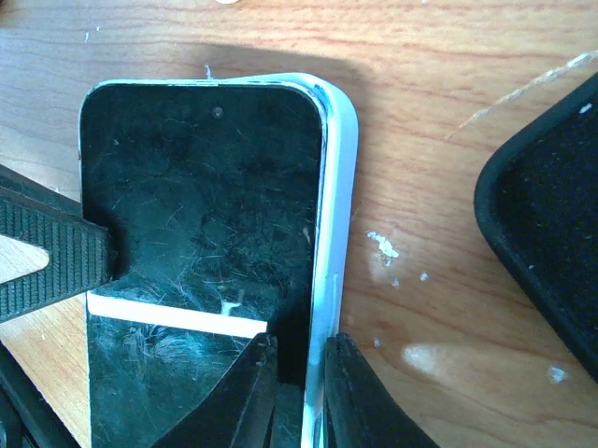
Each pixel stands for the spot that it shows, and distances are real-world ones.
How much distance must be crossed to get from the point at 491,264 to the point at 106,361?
11.8 centimetres

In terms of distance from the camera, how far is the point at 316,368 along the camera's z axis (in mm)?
93

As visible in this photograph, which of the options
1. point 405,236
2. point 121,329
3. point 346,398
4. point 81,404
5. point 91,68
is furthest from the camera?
point 81,404

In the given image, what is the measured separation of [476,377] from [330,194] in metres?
0.053

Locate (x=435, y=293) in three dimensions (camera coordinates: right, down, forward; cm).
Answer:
(3.2, 1.7, 8.5)

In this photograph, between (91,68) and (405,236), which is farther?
(91,68)

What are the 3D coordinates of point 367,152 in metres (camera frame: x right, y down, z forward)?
(0.017, -0.018, 0.092)

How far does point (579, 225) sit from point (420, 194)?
3.1cm

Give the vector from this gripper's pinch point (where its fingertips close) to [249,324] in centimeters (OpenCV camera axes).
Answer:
(-1.5, -0.5, 0.2)

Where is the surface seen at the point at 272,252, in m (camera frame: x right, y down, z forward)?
(-0.007, 0.008, 0.093)

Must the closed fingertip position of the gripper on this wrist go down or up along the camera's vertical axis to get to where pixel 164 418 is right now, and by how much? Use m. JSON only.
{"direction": "down", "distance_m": 0.029}

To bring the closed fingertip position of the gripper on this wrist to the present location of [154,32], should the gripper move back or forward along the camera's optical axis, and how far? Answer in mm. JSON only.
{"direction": "forward", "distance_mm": 42}

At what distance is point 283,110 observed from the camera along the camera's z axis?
87mm

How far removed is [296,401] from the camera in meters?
0.095

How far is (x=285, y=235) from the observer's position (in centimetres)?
9.1

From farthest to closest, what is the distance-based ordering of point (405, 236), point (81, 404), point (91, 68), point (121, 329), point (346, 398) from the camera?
point (81, 404)
point (91, 68)
point (121, 329)
point (405, 236)
point (346, 398)

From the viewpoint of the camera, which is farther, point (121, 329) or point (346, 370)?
point (121, 329)

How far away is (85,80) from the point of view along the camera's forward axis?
17.0 centimetres

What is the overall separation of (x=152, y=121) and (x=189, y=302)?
0.170ft

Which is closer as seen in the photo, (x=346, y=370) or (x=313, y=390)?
(x=346, y=370)

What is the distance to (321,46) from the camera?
0.097 metres

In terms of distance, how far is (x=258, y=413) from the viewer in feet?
0.213

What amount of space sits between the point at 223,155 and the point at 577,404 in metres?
0.094

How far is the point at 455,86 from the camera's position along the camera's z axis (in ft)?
0.260

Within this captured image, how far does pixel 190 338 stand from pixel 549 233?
0.093 meters

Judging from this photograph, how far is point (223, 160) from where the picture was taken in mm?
95

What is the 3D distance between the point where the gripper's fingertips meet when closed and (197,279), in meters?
0.035
